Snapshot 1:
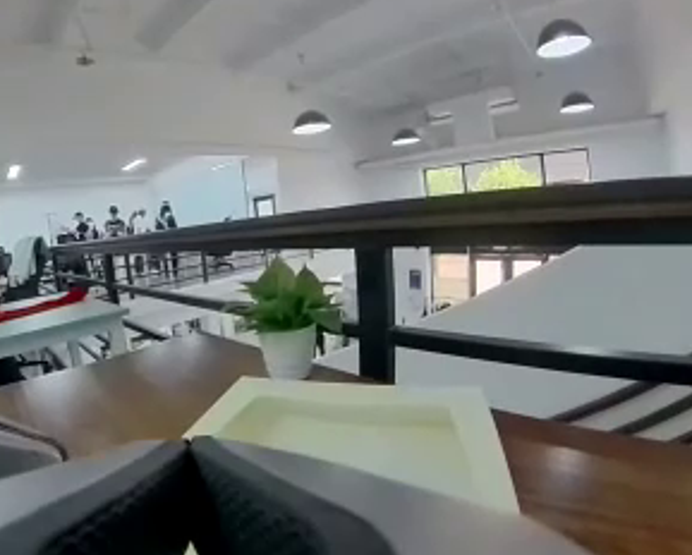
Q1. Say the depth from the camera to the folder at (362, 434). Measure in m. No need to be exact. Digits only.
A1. 0.4

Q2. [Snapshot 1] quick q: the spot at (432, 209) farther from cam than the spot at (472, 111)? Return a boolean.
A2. False

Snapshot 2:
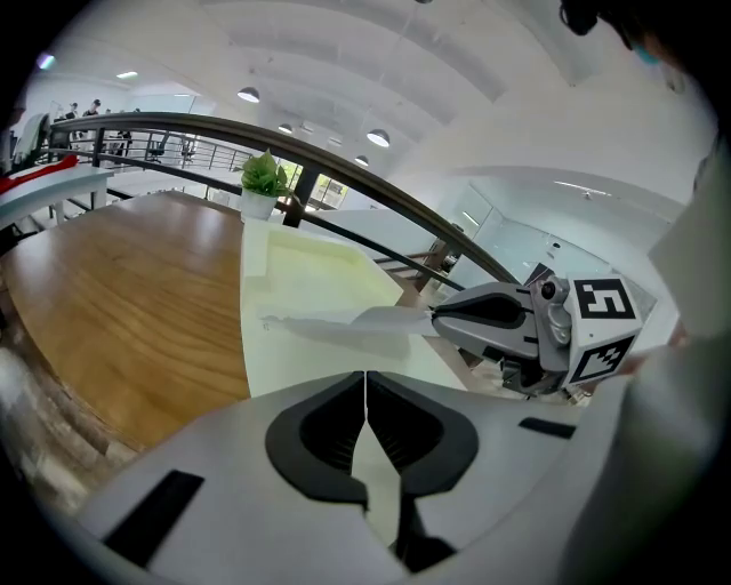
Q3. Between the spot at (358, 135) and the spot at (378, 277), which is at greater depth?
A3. spot at (358, 135)

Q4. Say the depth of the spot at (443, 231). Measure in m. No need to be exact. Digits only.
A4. 0.7

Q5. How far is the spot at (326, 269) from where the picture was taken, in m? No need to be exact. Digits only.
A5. 0.4

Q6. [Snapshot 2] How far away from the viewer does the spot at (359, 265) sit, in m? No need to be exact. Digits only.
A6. 0.5

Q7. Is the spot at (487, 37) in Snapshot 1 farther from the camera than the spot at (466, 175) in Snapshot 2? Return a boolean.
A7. True

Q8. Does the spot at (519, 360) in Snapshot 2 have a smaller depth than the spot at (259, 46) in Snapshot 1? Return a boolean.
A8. True

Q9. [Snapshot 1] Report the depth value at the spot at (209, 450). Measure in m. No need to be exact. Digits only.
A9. 0.1

